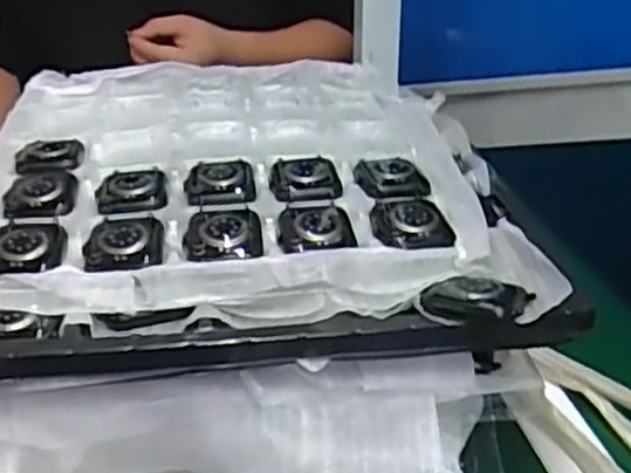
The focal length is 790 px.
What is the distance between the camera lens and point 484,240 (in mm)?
389

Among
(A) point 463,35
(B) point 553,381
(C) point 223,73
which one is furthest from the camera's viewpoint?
(A) point 463,35

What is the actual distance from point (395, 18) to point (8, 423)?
0.549 meters

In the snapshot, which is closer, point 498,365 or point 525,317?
point 525,317

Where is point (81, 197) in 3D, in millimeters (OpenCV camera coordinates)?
(-132, -22, 442)

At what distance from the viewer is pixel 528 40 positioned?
1506 millimetres

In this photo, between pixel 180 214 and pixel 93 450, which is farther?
pixel 180 214

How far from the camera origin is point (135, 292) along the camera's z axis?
37.0cm

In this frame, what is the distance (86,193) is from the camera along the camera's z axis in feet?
1.456

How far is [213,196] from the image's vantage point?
1.381 ft

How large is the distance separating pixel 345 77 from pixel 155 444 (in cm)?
33.0

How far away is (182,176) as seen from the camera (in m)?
0.445

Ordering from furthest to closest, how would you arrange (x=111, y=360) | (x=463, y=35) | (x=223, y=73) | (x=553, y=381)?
(x=463, y=35), (x=223, y=73), (x=553, y=381), (x=111, y=360)

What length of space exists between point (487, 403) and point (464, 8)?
1001 millimetres

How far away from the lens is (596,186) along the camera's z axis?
37.42 inches

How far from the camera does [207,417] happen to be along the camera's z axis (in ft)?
1.225

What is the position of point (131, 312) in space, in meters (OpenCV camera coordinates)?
(-0.085, 0.035, 0.366)

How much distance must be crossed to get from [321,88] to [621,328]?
64.3 cm

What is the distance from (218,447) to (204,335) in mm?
60

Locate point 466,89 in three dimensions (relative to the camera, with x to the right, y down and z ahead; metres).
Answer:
(0.250, -0.244, 1.327)

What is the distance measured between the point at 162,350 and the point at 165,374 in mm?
22

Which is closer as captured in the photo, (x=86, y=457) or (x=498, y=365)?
(x=86, y=457)

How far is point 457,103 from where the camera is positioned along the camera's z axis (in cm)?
135.0
